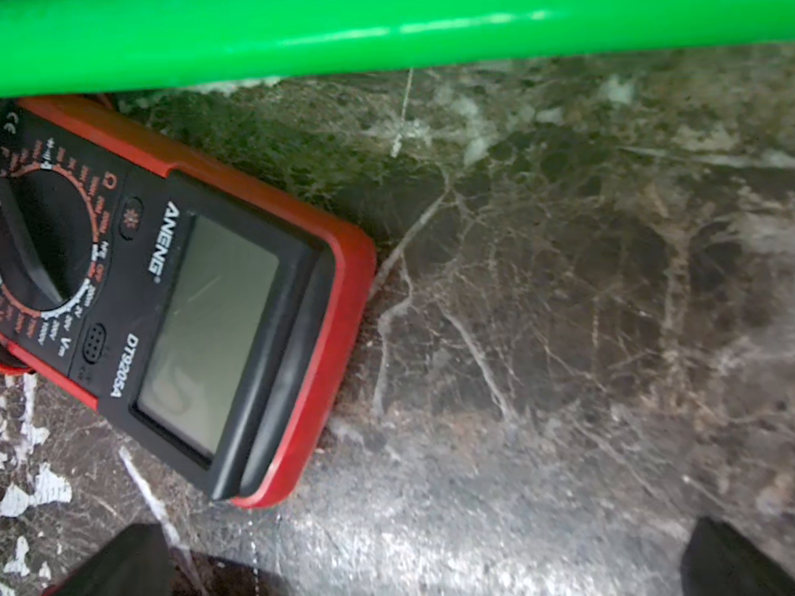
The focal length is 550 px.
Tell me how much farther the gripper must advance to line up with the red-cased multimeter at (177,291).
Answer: 3.2 in
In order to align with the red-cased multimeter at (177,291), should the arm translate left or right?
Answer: left
